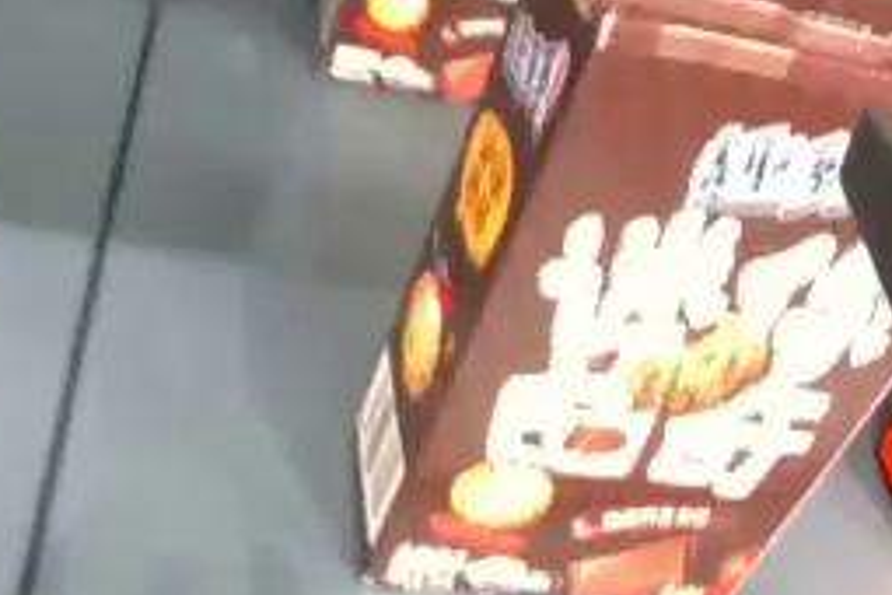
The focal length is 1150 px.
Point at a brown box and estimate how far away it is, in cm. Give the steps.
Location: (638, 358)
Endpoints: (440, 210), (890, 384)
Size in pixels = sqrt((890 - 440)**2 + (384 - 210)**2) = 482 px
Actual size ~ 9.5 cm
Depth = focal length * actual size / size in pixels = 1150 * 9.5 / 482 = 22.7 cm
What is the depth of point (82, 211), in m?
0.34
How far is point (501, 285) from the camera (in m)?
0.21
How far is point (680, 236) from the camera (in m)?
0.20
